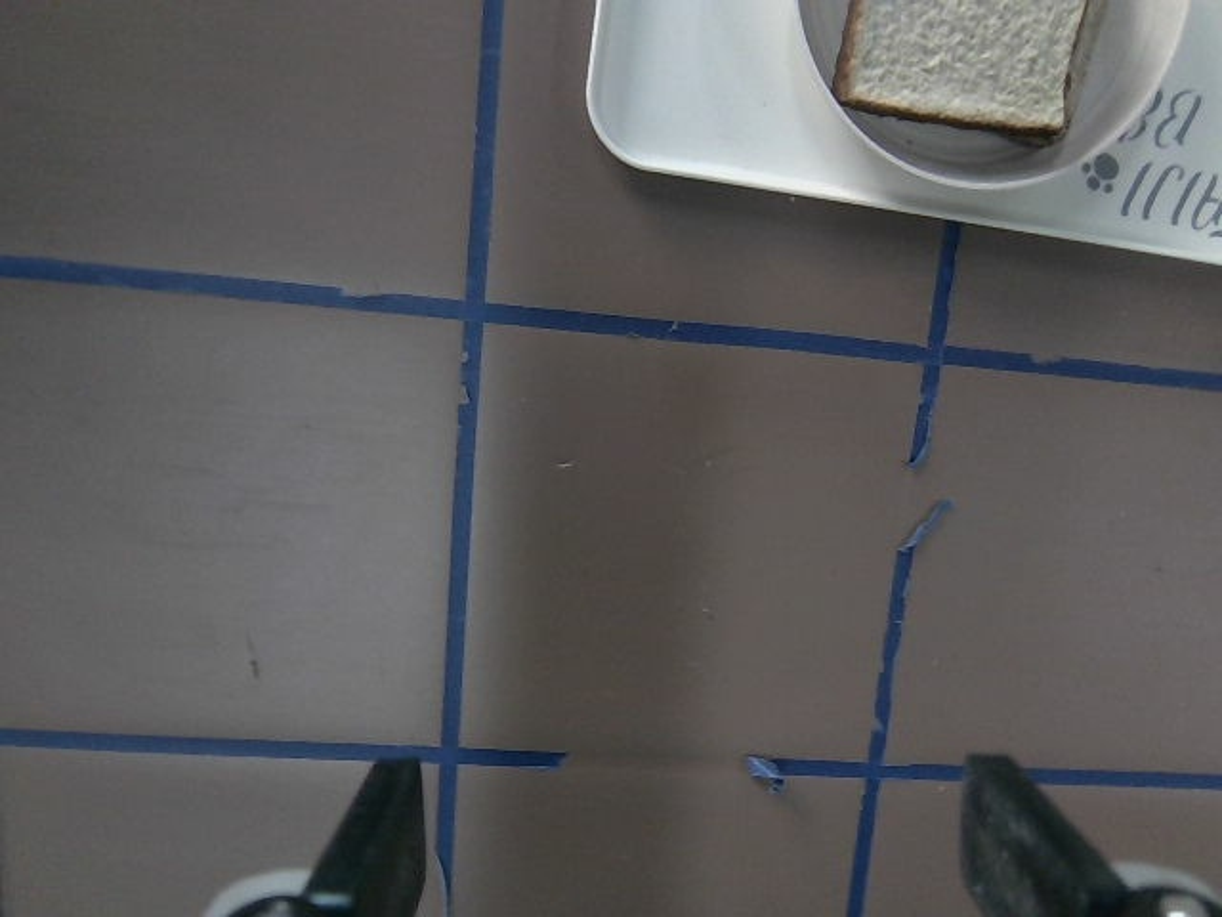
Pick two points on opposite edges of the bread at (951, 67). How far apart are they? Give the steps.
True size ≈ 10.6 cm
Edges: (837, 67), (1070, 67)
Size in the image = 1070 - 837 = 233 px
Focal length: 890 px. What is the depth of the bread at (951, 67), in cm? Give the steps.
Distance from the camera = focal length · true size / size in the image = 890 · 10.6 / 233 = 40.5 cm
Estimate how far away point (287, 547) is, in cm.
47.7
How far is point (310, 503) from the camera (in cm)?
47.3
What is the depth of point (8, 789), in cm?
49.8
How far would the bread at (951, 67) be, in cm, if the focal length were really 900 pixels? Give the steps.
Distance from the camera = focal length · true size / size in the image = 900 · 10.6 / 233 = 40.9 cm
